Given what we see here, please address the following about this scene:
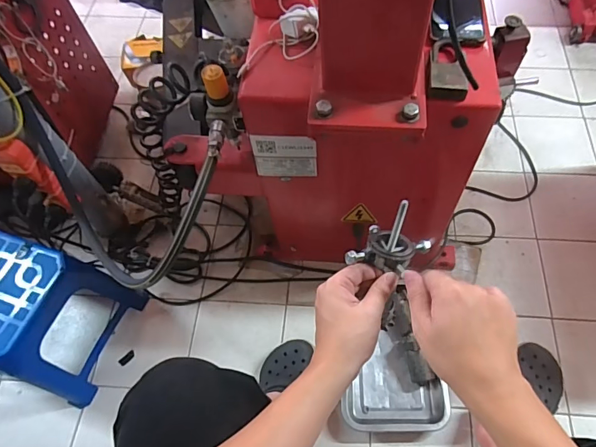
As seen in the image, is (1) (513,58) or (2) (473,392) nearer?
(2) (473,392)

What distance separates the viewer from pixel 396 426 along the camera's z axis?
836 mm

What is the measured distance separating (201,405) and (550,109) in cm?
131.4

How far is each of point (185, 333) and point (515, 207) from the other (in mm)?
888

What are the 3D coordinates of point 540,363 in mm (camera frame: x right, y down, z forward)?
(493, 286, 816)

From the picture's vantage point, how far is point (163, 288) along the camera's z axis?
103.5 cm

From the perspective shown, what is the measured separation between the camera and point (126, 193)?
108.5 cm

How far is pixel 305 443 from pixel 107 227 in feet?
2.82

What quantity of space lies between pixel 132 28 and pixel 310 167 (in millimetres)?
1271

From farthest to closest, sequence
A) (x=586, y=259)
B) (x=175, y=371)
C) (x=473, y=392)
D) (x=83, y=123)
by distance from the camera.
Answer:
(x=83, y=123) → (x=586, y=259) → (x=175, y=371) → (x=473, y=392)

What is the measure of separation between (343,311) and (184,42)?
0.78 meters

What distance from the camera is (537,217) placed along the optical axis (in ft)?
3.46

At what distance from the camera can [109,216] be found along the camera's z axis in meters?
1.06

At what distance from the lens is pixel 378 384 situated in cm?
87.6

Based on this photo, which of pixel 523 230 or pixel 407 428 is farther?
pixel 523 230

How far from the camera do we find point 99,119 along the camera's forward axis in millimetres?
1289

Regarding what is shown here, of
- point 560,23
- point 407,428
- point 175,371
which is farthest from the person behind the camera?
point 560,23

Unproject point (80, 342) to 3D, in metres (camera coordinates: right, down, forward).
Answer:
(-0.506, 0.280, 1.018)

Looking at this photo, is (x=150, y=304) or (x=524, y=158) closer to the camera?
(x=150, y=304)

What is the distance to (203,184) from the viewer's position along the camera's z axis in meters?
0.59

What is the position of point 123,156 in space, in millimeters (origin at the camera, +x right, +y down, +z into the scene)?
(-504, -193, 1276)

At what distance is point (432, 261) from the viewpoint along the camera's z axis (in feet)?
3.26

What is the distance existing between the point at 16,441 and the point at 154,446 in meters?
0.79
